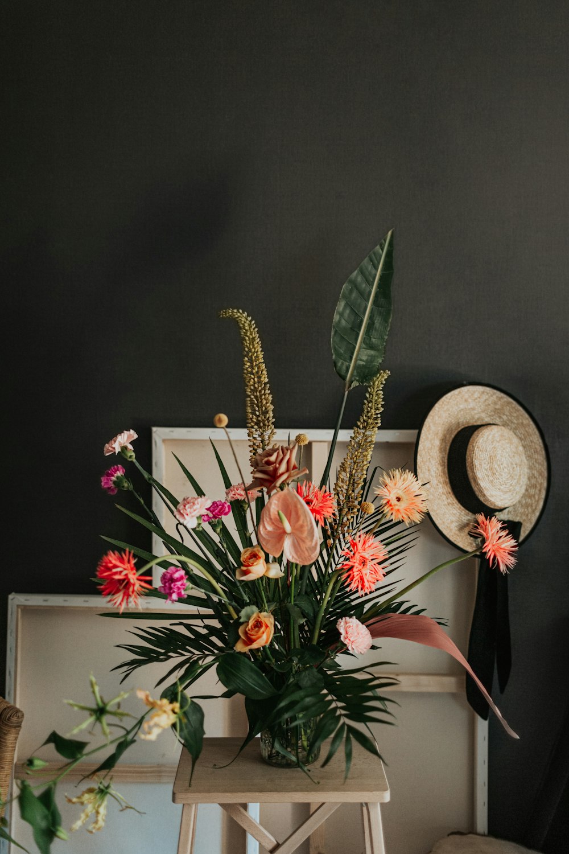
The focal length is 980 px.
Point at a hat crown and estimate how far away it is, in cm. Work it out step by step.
Position in the image: (497, 466)
Edges: (489, 425), (504, 507)
Size in the image = √((504 - 489)² + (507 - 425)²) = 83 px
Real size ≈ 18.2 cm
Depth = focal length × real size / size in the image = 980 × 18.2 / 83 = 214.9 cm
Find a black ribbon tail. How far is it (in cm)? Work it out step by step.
Position in the image: (490, 631)
Edges: (480, 717), (502, 520)
Size in the image = √((502 - 480)² + (717 - 520)²) = 198 px
Real size ≈ 43.8 cm
Depth = focal length × real size / size in the image = 980 × 43.8 / 198 = 216.8 cm
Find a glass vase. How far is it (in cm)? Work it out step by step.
Position in the image: (289, 743)
Edges: (261, 752), (313, 734)
Size in the image = √((313 - 261)² + (752 - 734)²) = 55 px
Real size ≈ 9.8 cm
Depth = focal length × real size / size in the image = 980 × 9.8 / 55 = 174.6 cm
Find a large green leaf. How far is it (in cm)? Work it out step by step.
Position in the image: (364, 317)
Edges: (347, 389), (391, 230)
Size in the image = √((391 - 347)² + (389 - 230)²) = 165 px
Real size ≈ 32.1 cm
Depth = focal length × real size / size in the image = 980 × 32.1 / 165 = 190.7 cm
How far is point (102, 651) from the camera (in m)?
2.251
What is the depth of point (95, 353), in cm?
228.1
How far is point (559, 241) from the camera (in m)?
2.296
